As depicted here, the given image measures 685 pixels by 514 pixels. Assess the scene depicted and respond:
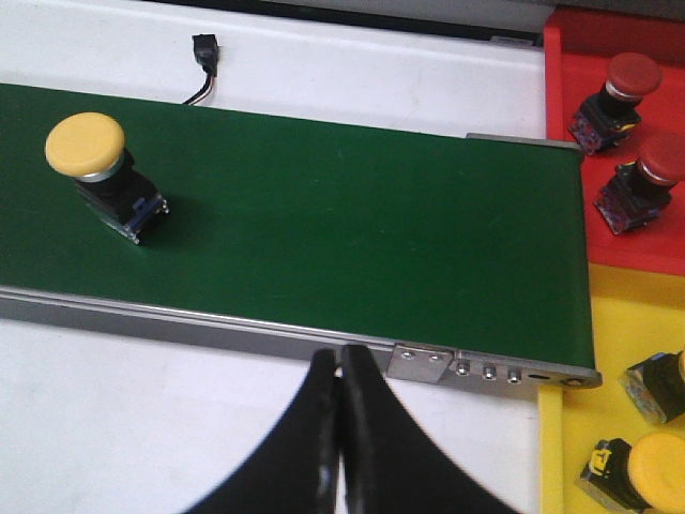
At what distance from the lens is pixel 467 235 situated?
32.4 centimetres

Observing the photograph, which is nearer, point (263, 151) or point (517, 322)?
point (517, 322)

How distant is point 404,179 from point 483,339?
0.11 meters

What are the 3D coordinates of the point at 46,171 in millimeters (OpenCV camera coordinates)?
(-189, -47, 343)

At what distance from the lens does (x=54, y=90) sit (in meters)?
0.37

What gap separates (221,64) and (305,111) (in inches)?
3.74

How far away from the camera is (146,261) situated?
315 millimetres

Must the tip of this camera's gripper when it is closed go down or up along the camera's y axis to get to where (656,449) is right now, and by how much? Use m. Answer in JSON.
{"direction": "down", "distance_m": 0.068}

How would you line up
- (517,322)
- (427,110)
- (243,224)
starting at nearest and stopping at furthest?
1. (517,322)
2. (243,224)
3. (427,110)

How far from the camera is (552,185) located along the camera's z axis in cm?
34.0

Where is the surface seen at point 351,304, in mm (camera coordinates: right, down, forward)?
(7, 35, 303)

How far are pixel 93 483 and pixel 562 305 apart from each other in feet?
0.98

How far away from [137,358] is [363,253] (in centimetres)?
17.2

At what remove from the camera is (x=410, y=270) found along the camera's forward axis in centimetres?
31.3

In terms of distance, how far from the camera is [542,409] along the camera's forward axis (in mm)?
317

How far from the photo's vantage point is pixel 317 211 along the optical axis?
0.33 meters

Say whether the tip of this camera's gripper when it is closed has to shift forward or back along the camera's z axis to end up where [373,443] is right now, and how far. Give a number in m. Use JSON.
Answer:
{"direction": "back", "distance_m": 0.041}

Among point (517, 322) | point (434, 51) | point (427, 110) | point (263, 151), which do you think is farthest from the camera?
point (434, 51)

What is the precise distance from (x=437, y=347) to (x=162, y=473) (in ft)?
0.61

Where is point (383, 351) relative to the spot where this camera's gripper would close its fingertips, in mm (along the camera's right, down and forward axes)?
(23, 30, 187)

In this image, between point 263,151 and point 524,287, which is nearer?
point 524,287

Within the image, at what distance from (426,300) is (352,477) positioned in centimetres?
22.8

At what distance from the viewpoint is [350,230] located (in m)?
0.33

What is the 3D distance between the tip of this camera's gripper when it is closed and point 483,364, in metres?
0.19

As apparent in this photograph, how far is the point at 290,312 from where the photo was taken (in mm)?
302

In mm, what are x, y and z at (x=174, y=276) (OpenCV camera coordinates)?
(-96, 19, 311)
